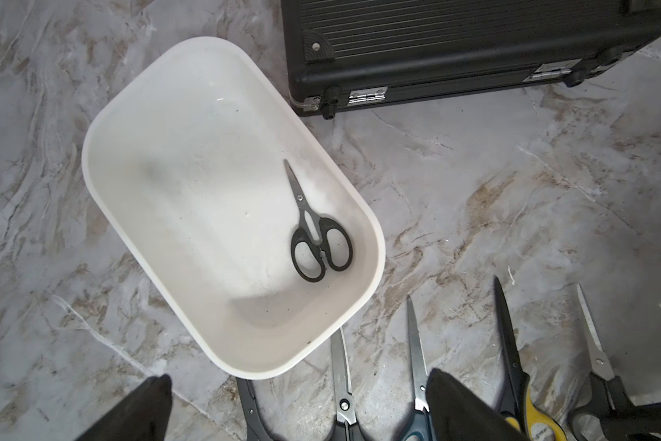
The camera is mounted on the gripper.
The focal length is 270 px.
Want the white storage box at (x=99, y=185) closer to the image centre? Push it from which side, left or right?
=> left
Of the two sideways gaps around the white storage box at (x=99, y=185), is the gap to the left border the smaller one?
=> yes
Rotate the picture 90 degrees clockwise: which edge, top or bottom, is the flat black latched case at (x=459, y=40) now closer to?
=> bottom
